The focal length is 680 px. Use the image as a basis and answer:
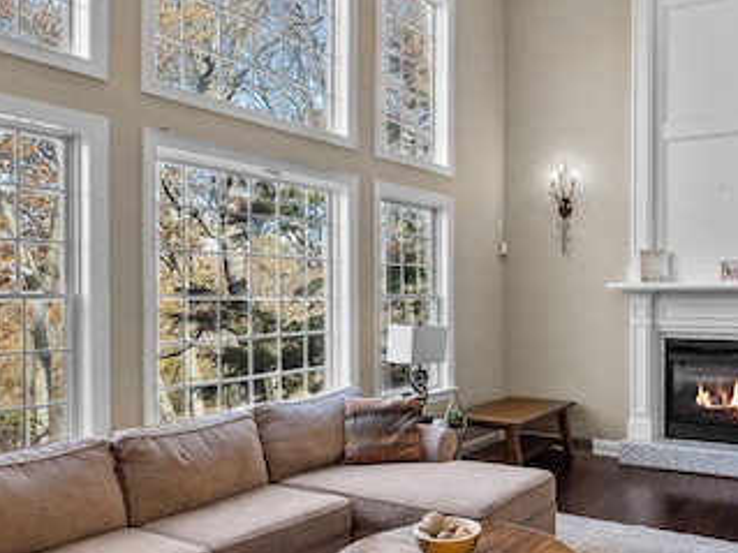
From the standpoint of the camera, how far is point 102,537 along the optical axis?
289 cm

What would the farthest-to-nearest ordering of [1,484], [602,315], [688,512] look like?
[602,315], [688,512], [1,484]

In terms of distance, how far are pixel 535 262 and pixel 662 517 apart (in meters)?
2.81

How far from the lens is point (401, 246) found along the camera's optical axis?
550cm

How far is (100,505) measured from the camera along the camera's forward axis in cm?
298

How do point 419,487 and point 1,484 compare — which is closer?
point 1,484

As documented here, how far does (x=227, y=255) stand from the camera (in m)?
4.27

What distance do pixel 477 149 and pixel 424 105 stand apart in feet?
2.27

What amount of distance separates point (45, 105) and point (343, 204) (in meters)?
1.96

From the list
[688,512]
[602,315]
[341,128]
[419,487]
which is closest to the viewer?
[419,487]

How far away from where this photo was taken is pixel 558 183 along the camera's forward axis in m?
6.12

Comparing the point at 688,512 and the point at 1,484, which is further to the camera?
the point at 688,512

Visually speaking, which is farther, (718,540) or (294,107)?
(294,107)

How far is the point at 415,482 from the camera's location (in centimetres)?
342

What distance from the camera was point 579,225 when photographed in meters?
5.99

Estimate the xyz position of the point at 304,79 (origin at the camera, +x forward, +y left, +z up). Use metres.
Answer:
(4.71, 0.37, 1.28)

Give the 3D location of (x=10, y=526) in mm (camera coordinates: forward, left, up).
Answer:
(2724, 1233, -898)

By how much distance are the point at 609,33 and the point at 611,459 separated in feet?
12.3

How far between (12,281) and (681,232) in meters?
4.59

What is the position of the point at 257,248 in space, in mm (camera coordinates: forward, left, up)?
(4436, 630, 162)

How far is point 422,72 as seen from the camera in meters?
5.76

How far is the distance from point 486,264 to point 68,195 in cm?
364

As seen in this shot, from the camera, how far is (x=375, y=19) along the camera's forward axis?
5.15 metres
